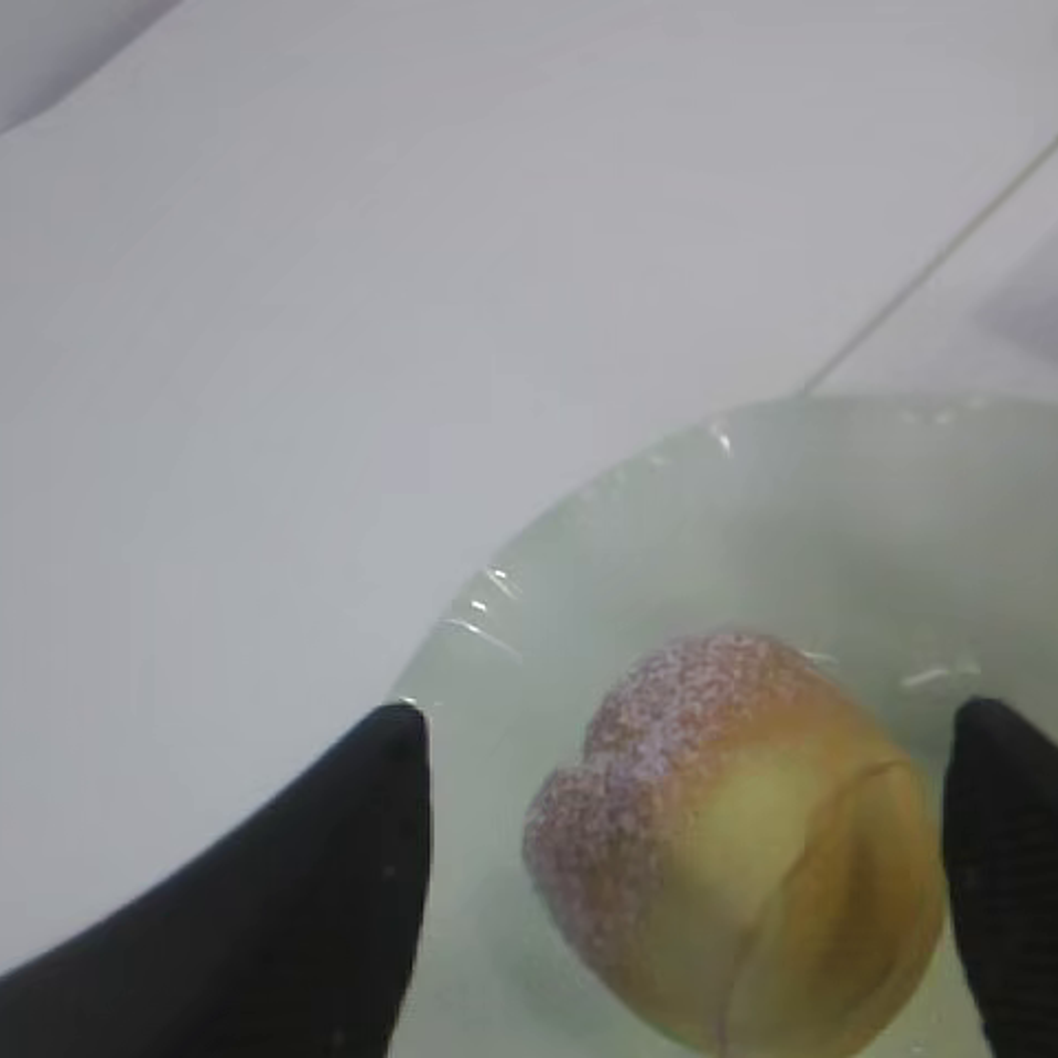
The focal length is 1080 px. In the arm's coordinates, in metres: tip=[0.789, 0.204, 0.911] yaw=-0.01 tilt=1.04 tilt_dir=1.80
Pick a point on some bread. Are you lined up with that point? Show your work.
Bread: pixel (735, 942)
Where the gripper would land, going straight down: (923, 1016)
Error right in the picture ≈ 0.003 m
Error up in the picture ≈ -0.015 m (measured parallel to the ground, though from here the point appears above the landing spot)
Picture right, in the arm's axes = (cos(yaw), sin(yaw)) = (cos(-0.01), sin(-0.01)) = (1.000, -0.010)
Picture up, in the arm's axes = (-sin(yaw), cos(yaw)) = (0.010, 1.000)
Move = error right × picture right + error up × picture up = 0.003 × (1.000, -0.010) + (-0.015) × (0.010, 1.000) = (0.003, -0.015) m
New position = tip + move = (0.789, 0.204) + (0.003, -0.015) = (0.792, 0.189) m
Distance to move = √(0.003² + (-0.015)²) = 0.015 m
Lined up (within 0.02 m)? 0.015 < 0.02, so yes
